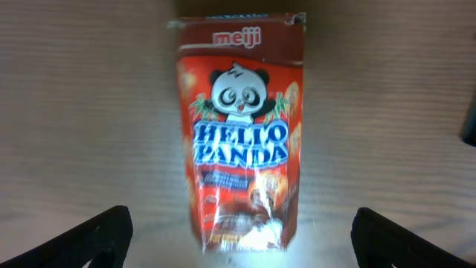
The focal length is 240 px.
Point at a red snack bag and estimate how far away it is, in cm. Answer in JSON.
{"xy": [240, 49], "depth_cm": 12.3}
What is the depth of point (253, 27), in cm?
12.1
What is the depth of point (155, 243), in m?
0.211
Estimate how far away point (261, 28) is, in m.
0.121
